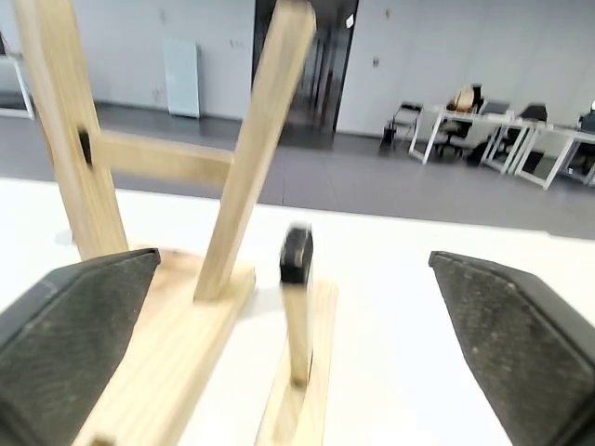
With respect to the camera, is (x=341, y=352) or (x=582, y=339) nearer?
(x=582, y=339)

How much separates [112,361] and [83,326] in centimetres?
1.5

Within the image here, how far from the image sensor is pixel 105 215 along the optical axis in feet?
0.743

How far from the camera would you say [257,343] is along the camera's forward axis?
22.8 cm

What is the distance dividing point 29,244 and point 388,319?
38.4 centimetres

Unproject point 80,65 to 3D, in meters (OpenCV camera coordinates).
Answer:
(-0.154, -0.124, 0.200)

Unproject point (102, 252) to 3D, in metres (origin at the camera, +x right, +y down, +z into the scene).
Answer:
(-0.154, 0.011, 0.225)

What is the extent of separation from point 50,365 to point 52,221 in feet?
1.282

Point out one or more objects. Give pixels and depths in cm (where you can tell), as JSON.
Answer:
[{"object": "crossbar", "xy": [162, 158], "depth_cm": 20.2}, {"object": "slotted seat board", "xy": [158, 363], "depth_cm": 17.6}, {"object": "white table", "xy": [418, 280], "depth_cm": 33.1}, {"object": "tilted leg", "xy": [256, 139], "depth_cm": 17.9}, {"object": "thin stick", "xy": [297, 325]}, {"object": "dark cap", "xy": [297, 255]}]

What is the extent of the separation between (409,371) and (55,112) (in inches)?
12.32

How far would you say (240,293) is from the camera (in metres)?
0.246

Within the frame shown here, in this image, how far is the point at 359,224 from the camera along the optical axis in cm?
45.1

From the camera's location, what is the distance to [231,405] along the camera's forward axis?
0.184 metres

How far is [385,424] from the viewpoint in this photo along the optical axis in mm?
183

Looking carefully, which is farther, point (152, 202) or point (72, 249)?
point (152, 202)

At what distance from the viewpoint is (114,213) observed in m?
0.235

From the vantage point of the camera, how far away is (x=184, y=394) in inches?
6.57

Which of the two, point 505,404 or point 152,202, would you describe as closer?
point 505,404
